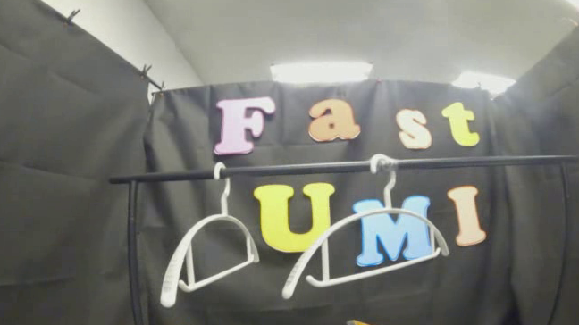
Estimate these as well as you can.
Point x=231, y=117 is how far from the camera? About 4.3 feet.
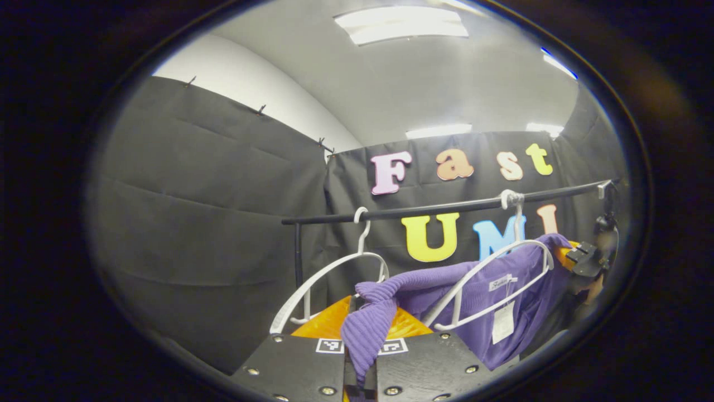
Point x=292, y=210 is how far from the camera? About 3.3 feet.
